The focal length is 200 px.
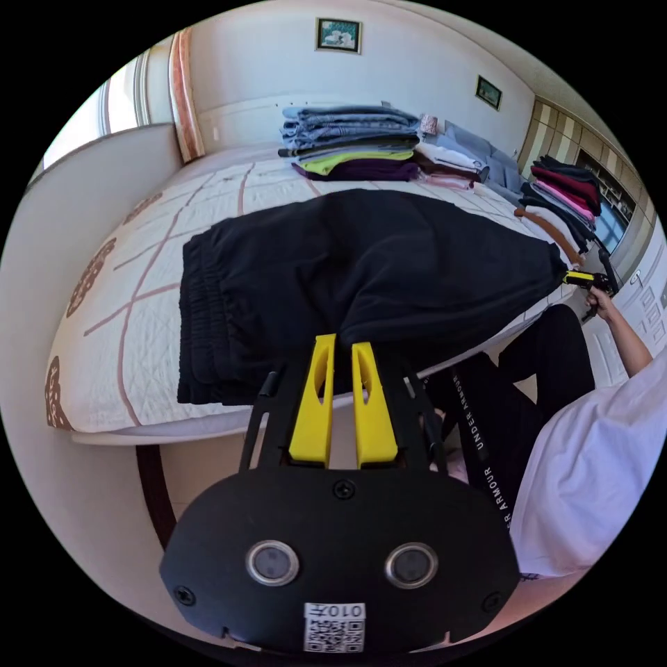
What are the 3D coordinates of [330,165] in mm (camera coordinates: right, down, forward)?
(-14, -541, 461)

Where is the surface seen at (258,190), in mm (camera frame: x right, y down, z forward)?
(-238, -466, 471)

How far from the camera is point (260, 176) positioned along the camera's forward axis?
1.819ft

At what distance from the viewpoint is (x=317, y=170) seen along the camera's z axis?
1.515 ft

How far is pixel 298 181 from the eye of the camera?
499mm

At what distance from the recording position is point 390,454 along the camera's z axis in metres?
0.062

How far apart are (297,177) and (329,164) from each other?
0.419ft

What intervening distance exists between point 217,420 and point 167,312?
17.8 centimetres

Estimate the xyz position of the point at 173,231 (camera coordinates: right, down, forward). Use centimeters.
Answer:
(-42.8, -28.8, 36.0)

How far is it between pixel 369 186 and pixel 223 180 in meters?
0.614

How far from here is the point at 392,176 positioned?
551 millimetres

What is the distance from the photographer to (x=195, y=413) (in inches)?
8.68

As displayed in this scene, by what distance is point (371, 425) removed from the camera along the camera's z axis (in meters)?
0.072

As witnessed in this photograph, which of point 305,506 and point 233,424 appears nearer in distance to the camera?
point 305,506

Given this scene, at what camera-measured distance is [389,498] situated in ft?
0.143

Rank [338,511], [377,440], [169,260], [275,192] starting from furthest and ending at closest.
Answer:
[275,192] > [169,260] > [377,440] > [338,511]

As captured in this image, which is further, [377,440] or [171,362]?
[171,362]

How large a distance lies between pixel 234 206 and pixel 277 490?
0.602 metres

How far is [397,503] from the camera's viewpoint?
0.042 metres

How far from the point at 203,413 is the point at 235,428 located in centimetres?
5.2

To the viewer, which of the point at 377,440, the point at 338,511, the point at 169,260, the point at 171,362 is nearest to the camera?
the point at 338,511

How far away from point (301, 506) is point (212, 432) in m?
0.285

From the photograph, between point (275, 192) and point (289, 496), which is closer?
point (289, 496)
